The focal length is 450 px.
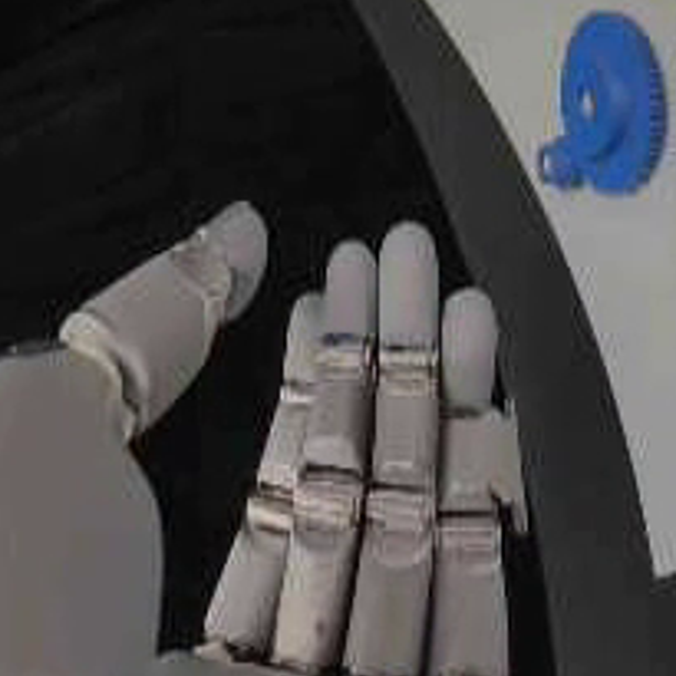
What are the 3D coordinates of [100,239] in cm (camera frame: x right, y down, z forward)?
(-40.2, -14.8, 70.7)

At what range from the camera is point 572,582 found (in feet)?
0.86

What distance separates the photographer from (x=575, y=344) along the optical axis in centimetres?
24.9

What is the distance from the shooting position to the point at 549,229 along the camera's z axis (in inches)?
10.11

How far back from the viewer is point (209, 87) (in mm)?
829

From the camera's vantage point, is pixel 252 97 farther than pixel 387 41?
Yes

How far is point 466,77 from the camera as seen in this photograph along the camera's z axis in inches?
12.46

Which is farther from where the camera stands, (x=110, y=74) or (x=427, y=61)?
(x=110, y=74)

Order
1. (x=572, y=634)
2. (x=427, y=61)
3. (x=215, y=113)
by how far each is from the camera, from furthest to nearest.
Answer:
(x=215, y=113) → (x=427, y=61) → (x=572, y=634)

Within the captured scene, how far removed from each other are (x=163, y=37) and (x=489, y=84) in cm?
88.1

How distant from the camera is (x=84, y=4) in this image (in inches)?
37.34

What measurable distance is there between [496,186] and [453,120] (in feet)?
0.23

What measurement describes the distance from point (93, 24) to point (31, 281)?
2.073ft

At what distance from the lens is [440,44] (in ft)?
1.13

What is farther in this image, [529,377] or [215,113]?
[215,113]

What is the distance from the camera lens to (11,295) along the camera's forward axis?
67.4 centimetres

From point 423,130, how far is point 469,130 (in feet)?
0.32

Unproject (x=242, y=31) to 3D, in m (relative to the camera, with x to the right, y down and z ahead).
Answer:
(-0.170, -0.529, 0.890)

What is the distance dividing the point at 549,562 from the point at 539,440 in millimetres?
66

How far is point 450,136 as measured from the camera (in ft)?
1.20

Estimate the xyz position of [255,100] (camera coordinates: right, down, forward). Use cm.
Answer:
(-13.5, -35.8, 80.8)

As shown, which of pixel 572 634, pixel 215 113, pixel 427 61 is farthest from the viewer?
pixel 215 113

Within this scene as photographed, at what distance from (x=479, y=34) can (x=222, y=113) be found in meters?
0.62
